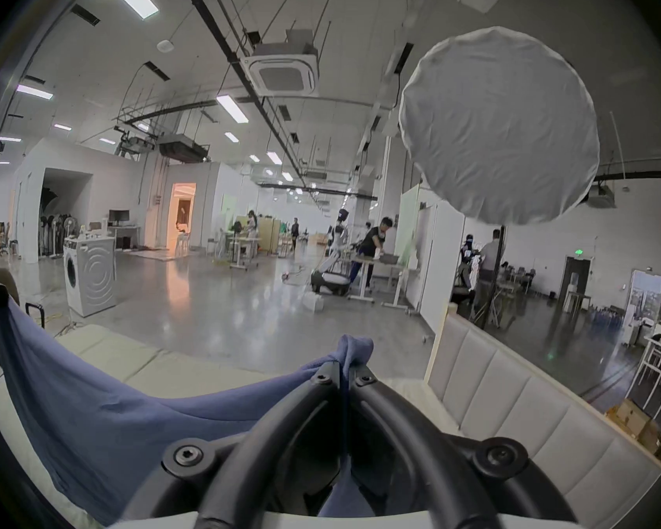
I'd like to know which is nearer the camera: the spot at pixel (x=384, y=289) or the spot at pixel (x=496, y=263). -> I'd say the spot at pixel (x=496, y=263).
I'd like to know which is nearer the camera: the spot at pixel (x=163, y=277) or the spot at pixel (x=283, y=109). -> I'd say the spot at pixel (x=163, y=277).
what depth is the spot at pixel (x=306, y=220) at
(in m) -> Maybe 7.01 metres.
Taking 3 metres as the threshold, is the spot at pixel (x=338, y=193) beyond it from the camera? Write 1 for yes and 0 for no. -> 1
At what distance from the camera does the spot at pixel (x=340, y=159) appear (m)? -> It's about 7.44 metres away.
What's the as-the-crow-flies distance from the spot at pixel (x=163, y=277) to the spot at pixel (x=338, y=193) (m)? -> Somewhere around 5.43 metres.
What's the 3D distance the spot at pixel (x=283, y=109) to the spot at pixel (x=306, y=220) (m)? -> I'd say 3.71 metres.
